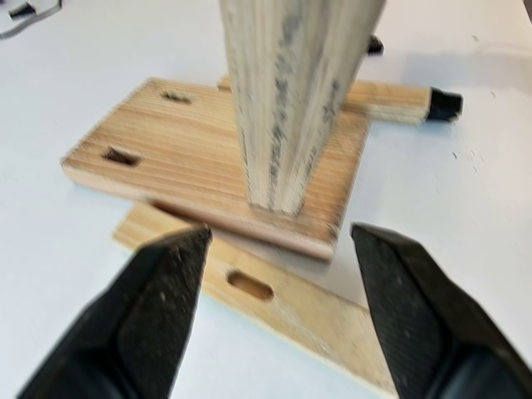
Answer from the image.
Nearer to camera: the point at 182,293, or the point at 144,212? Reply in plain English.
The closer one is the point at 182,293.

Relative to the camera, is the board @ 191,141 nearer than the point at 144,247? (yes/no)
no

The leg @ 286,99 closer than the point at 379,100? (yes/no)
yes

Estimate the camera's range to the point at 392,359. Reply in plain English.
It's 6.9 cm away.

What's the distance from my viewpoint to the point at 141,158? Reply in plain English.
Around 19.9 cm.

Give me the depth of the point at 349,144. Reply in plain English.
Maybe 20.2 cm.

